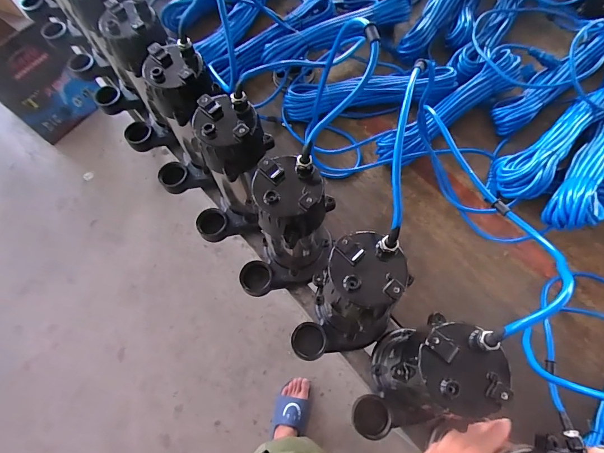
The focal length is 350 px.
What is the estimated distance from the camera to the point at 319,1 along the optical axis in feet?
2.724

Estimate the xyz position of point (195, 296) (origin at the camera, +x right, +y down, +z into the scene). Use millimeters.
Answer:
(-415, 272, 1365)

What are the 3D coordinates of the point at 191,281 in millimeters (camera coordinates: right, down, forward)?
(-442, 220, 1396)

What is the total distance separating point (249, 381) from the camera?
130.1 cm

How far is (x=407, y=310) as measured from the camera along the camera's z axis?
1.908 feet

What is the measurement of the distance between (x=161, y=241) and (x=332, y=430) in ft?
3.199

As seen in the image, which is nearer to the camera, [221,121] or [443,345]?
[443,345]

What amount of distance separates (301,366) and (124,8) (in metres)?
1.173

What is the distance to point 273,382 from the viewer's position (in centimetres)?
129.1

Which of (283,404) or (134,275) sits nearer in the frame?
(283,404)

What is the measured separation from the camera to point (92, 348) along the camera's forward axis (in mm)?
1350

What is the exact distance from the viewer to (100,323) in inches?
52.40

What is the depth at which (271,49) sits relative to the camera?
2.414ft

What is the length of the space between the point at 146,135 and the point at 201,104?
1.010ft

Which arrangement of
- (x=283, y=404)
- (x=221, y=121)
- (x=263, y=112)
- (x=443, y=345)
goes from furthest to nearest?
(x=283, y=404)
(x=263, y=112)
(x=221, y=121)
(x=443, y=345)

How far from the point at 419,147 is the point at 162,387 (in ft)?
4.005

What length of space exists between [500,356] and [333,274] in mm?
176

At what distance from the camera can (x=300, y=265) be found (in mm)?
582

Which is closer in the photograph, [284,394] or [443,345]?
[443,345]

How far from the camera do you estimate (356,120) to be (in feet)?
2.401

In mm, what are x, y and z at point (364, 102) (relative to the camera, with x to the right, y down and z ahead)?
(129, -255, 721)

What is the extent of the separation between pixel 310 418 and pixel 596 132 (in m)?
1.167

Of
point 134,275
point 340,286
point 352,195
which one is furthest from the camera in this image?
point 134,275
